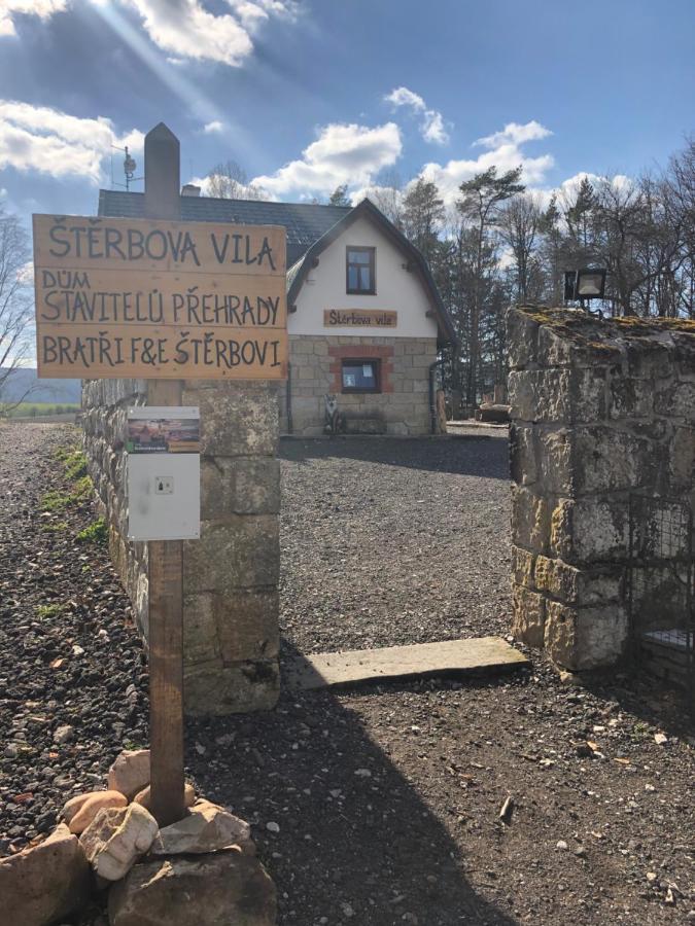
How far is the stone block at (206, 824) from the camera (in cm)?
218.0
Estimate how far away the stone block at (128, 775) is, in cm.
251.2
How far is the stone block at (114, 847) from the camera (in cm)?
209.0
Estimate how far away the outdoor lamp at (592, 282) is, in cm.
553.9
